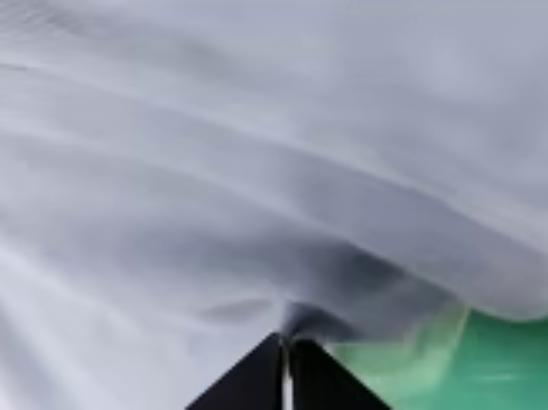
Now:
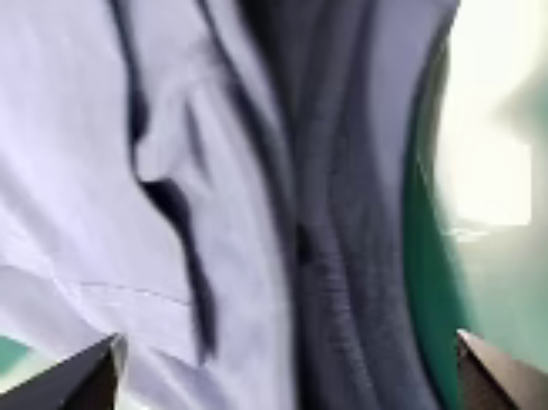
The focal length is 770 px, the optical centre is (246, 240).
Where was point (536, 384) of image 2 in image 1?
on the gripper
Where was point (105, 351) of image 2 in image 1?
on the gripper
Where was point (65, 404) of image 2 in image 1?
on the gripper
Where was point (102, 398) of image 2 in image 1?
on the gripper
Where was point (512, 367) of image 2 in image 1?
on the gripper
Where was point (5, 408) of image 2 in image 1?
on the gripper
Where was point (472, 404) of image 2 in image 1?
on the gripper
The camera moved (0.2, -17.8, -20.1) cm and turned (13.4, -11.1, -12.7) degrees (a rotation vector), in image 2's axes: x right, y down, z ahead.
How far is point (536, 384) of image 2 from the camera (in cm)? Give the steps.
Same point in image 1: it moves with the camera, so can't triangulate
Depth ≈ 13.4 cm
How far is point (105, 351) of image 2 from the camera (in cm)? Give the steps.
Same point in image 1: it moves with the camera, so can't triangulate
Depth ≈ 15.8 cm
